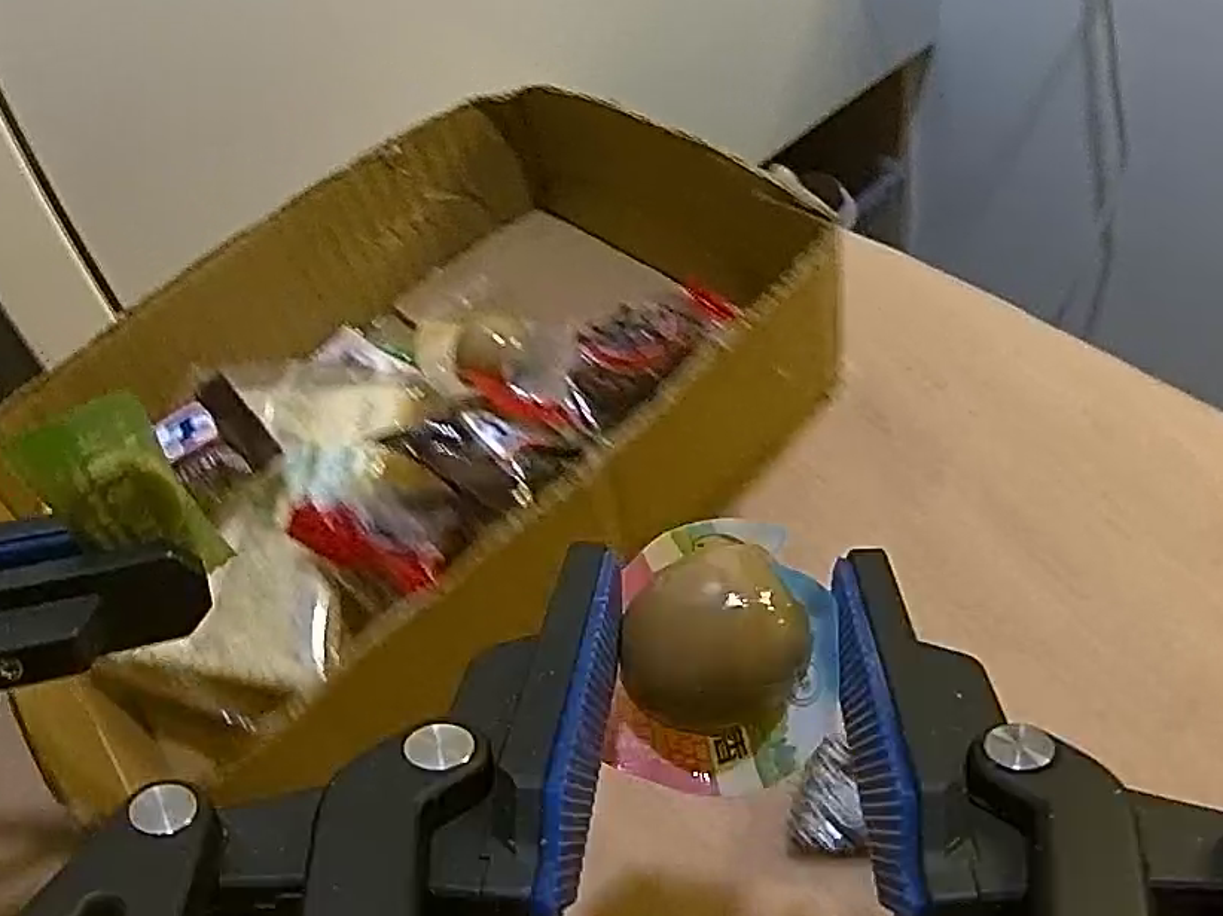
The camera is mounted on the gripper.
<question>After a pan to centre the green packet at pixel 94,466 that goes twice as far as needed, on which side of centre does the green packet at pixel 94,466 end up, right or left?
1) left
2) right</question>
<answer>2)</answer>
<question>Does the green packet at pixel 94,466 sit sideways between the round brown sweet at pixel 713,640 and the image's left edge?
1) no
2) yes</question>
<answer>2)</answer>
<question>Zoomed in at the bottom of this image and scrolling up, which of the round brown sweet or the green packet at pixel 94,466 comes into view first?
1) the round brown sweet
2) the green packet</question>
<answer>1)</answer>
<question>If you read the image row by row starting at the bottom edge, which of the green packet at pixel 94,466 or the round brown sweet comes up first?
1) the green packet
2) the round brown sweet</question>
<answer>2)</answer>
